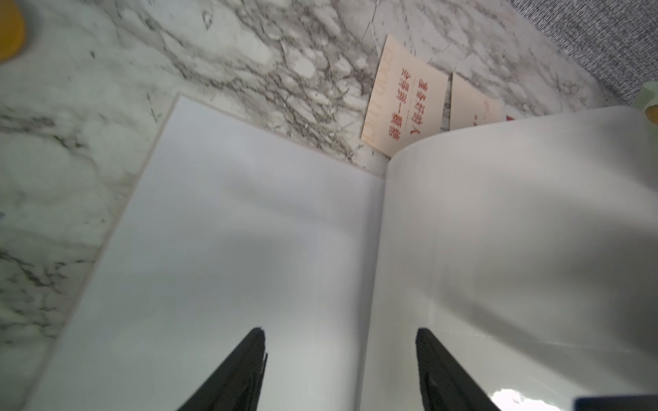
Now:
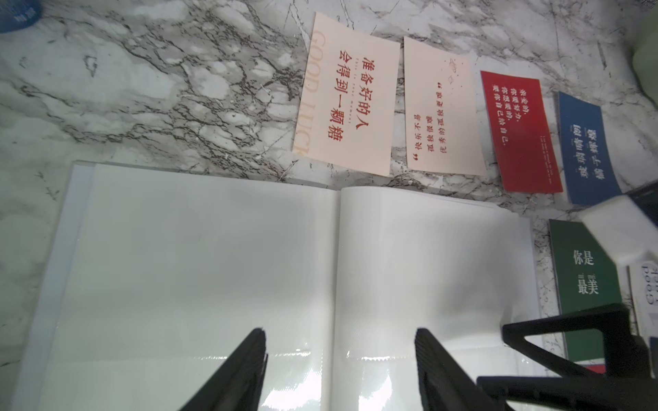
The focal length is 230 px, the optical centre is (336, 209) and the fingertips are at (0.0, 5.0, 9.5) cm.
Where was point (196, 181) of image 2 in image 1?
[275, 141]
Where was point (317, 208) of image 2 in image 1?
[371, 194]
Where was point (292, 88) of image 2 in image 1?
[364, 86]
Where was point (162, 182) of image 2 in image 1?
[247, 133]
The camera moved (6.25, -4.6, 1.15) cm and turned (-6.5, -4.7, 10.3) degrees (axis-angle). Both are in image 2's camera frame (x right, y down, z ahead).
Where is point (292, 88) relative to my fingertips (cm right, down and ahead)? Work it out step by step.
Same point in image 1: (364, 86)
Lens distortion: small
Corrected for the turn = (364, 86) rotated by (6.5, 4.7, -10.3) degrees = (359, 44)
Disparity in x = 359 − 292 = 67 px
Pixels from centre = 359 − 336 = 23 px
Depth = (focal length × move right − pixels from centre × move ahead) / disparity = (230 × 6.25 − 23 × 1.15) / 67 = (1437.5 − 26.45) / 67 = 1411.05 / 67 = 21.1 cm
Right of the camera ≈ -4.0 cm
Down from the camera ≈ -10.4 cm
From the fingertips = (right, down, depth) − fingertips = (-4.0, -10.4, 21.1) − (0.0, 5.0, 9.5) = (-4.0, -15.4, 11.6) cm
If I closed now, would that point be between the fingertips? no
